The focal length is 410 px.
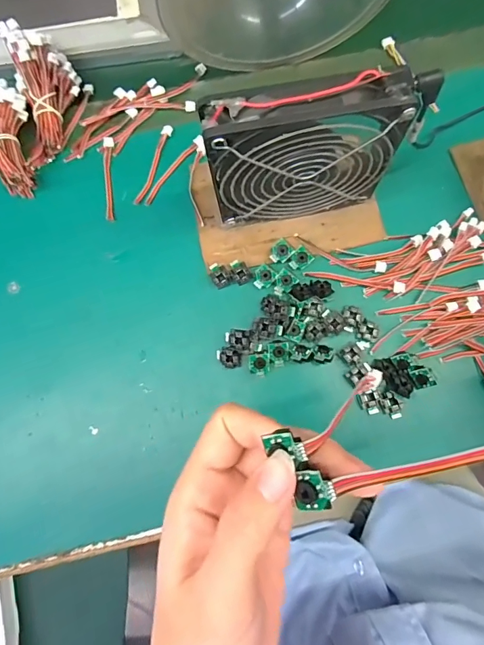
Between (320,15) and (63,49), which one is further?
(63,49)

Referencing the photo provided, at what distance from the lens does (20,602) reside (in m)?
0.55

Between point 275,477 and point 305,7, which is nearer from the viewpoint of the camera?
point 275,477

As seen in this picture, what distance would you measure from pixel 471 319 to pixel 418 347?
43mm

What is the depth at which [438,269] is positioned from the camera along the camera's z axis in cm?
30.1

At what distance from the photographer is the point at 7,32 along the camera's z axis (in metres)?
0.32

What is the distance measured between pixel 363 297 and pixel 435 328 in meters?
0.06

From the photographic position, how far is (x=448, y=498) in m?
0.43

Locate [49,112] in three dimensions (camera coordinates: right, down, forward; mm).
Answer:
(-160, -175, 330)

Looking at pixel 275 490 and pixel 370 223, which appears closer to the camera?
pixel 275 490

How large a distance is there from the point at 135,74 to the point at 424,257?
306mm

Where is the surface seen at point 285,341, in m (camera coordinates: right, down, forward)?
(0.032, 0.012, 0.302)

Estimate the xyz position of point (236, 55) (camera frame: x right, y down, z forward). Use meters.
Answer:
(-0.005, -0.229, 0.329)

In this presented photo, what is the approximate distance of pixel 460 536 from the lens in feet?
1.36

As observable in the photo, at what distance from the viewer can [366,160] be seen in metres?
0.25

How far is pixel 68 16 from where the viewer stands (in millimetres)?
430

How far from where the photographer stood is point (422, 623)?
27.5 cm

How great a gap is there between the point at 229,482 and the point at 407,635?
0.18m

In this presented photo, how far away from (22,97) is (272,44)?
0.21 meters

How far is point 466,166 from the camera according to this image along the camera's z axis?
32.2 cm

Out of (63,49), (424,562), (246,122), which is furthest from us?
(424,562)

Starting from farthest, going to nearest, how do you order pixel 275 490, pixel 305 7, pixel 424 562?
pixel 424 562, pixel 305 7, pixel 275 490

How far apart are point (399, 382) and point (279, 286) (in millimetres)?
108
